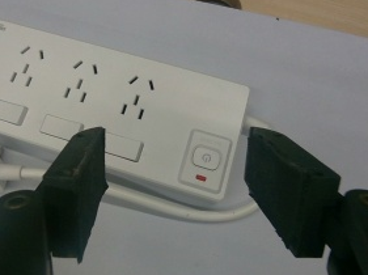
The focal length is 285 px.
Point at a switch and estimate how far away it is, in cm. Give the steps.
Pixel: (207, 158)
Edges: (193, 154), (219, 162)
Size in the image = √((219 - 193)² + (162 - 154)²) = 27 px
True size ≈ 1.8 cm
Depth = focal length · true size / size in the image = 285 · 1.8 / 27 = 19.0 cm
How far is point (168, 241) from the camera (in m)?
0.20
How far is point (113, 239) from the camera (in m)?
0.20
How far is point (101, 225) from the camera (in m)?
0.21
